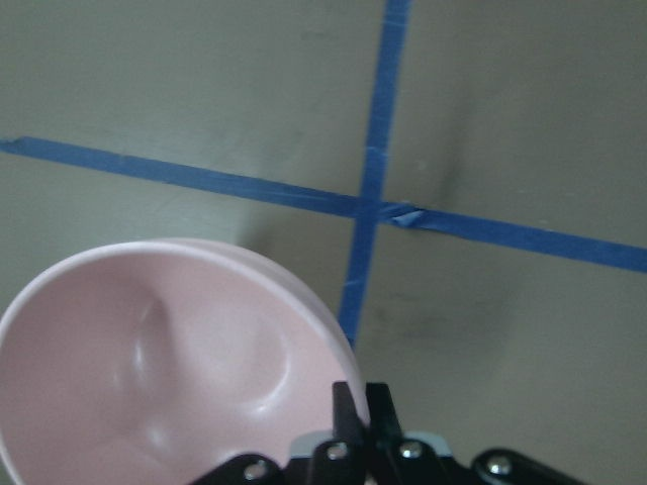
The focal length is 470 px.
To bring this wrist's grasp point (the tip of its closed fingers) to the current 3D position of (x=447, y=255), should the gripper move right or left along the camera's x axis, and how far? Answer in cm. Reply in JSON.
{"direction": "right", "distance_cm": 4.1}

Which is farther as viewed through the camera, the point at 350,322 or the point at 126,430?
the point at 350,322

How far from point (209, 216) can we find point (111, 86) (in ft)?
0.245

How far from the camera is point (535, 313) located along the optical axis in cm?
20.3

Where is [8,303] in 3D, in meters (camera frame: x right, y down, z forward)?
(-0.175, 0.035, 0.254)

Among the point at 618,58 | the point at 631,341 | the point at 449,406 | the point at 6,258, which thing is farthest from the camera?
the point at 6,258

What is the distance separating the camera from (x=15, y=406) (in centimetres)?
15.1

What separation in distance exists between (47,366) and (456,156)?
17.2 cm

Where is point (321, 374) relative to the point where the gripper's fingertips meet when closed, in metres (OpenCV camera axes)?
(-0.014, -0.009, 0.018)

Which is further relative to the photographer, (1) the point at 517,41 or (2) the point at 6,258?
(2) the point at 6,258

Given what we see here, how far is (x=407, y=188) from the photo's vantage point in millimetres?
201

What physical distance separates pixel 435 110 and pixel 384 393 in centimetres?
11.4

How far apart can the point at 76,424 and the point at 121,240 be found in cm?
9.2

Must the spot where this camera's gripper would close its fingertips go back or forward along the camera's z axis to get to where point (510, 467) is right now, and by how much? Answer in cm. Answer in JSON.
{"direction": "back", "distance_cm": 5.7}

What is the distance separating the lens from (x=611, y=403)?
205mm

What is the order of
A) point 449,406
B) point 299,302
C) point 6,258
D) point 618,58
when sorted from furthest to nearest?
point 6,258, point 449,406, point 618,58, point 299,302

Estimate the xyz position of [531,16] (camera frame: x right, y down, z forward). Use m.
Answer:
(0.077, -0.085, 0.178)

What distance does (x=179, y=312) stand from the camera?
0.612 feet

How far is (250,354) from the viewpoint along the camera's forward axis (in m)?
0.189

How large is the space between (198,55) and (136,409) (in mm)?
151

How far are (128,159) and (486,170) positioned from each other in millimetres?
163

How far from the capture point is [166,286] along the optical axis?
17.9cm

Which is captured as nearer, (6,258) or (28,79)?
(28,79)

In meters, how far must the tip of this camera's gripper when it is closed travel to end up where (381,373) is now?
0.065

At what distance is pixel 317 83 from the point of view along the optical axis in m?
0.198

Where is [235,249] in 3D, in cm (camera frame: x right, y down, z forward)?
(-3.7, 0.4, 18.3)

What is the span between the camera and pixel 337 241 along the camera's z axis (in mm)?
212
